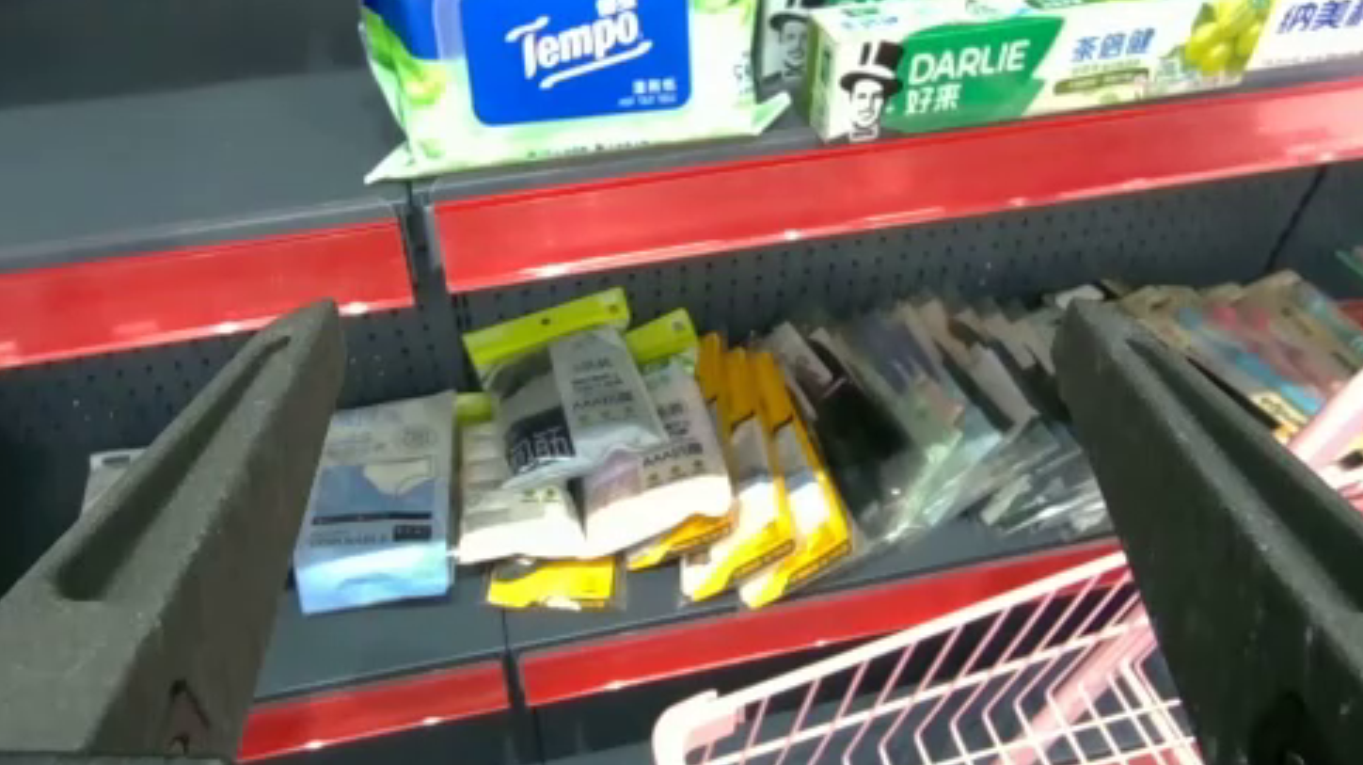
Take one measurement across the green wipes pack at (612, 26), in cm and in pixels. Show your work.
Real size ≈ 16.9 cm
Opposite edges: (364, 40), (755, 19)
Size in the image = √((755 − 364)² + (40 − 19)²) = 392 px
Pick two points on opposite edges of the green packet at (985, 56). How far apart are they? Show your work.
Real size ≈ 22.5 cm
Opposite edges: (807, 79), (1267, 22)
Size in the image = √((1267 − 807)² + (79 − 22)²) = 464 px
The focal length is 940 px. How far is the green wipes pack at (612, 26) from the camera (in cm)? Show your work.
Distance from the camera = focal length × real size ÷ size in the image = 940 × 16.9 ÷ 392 = 40.5 cm
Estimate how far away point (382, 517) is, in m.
0.753
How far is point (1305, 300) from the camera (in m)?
0.963
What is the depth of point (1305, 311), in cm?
94.8
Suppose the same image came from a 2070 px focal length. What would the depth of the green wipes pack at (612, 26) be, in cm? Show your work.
Distance from the camera = focal length × real size ÷ size in the image = 2070 × 16.9 ÷ 392 = 89.2 cm
